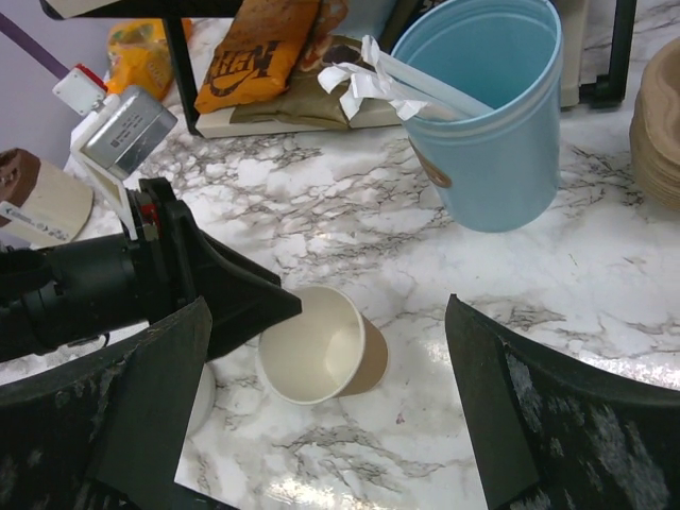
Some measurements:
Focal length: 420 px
To reach the paper cup located at <204, 403> starting at the light-blue cup located at <492, 165>, which would be the wrong way to move in the image, right or left?

right

If the robot grabbed at the view's centre and missed the light-blue cup located at <492, 165>, which way should the next attempt move, right or left?

right

If you covered the half of the photo that does show the paper cup located at <204, 403>, which half would stay visible, left or right?

right

